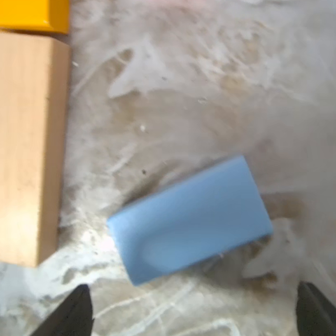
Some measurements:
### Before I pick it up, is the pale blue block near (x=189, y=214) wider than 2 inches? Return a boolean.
false

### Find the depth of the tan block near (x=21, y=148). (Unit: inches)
about 4.5 inches

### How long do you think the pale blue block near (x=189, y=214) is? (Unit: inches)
about 2.4 inches

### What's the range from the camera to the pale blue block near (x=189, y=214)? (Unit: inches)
about 4.2 inches

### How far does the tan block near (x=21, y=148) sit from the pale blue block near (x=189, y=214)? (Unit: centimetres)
about 7.4 centimetres

